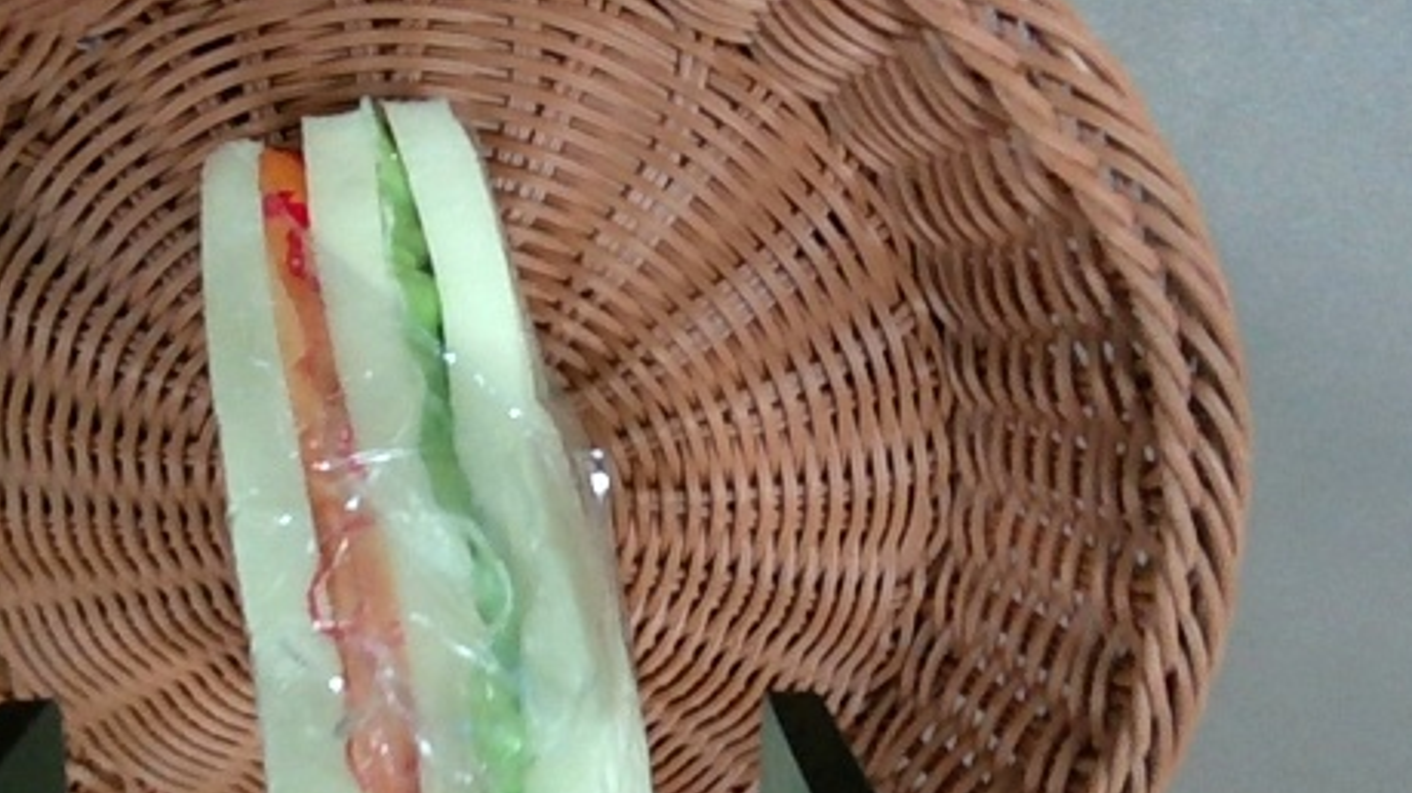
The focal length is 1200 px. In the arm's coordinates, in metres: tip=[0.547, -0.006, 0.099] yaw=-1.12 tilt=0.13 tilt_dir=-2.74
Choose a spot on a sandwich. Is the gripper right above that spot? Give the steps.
Sandwich: at (410, 610)
Where the gripper would land: (488, 698)
Gap right in the picture ≈ -0.011 m
Gap up in the picture ≈ 0.010 m
Picture right, in the arm's axes = (cos(yaw), sin(yaw)) = (cos(-1.12), sin(-1.12)) = (0.436, -0.900)
Picture up, in the arm's axes = (-sin(yaw), cos(yaw)) = (0.900, 0.436)
Move = gap right · picture right + gap up · picture up = -0.011 · (0.436, -0.900) + 0.010 · (0.900, 0.436) = (0.004, 0.014) m
Goal = tip + move = (0.547, -0.006) + (0.004, 0.014) = (0.551, 0.008) m
Distance to move = √(0.004² + 0.014²) = 0.015 m
Lined up (within 0.02 m)? 0.015 < 0.02, so yes
